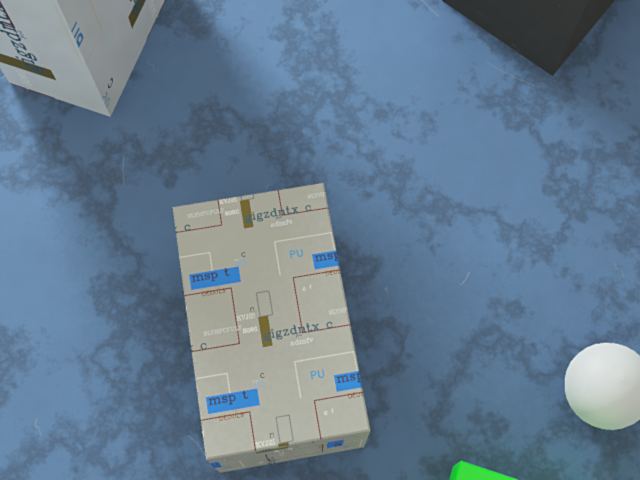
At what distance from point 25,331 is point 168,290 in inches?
3.08

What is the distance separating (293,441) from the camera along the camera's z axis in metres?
0.426

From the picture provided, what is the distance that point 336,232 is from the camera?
527 millimetres

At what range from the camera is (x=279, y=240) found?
0.457 metres

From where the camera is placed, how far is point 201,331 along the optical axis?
1.451 feet

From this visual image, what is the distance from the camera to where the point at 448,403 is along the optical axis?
0.496 metres

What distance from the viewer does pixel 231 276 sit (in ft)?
1.479

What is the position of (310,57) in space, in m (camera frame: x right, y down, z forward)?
(-0.006, -0.107, 0.562)

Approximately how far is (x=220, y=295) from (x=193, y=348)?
28 millimetres

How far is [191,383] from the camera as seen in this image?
0.499 m

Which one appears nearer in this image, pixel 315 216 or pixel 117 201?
pixel 315 216

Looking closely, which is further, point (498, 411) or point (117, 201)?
point (117, 201)

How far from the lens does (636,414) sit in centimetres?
46.2

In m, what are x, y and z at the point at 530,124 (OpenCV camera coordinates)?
(0.121, -0.066, 0.548)

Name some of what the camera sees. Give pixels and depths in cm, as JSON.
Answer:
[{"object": "box", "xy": [269, 329], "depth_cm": 44.3}]

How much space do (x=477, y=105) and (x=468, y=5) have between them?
0.060m

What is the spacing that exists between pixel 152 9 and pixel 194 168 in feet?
0.327

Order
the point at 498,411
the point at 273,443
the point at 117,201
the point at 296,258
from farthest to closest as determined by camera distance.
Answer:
the point at 117,201 → the point at 498,411 → the point at 296,258 → the point at 273,443
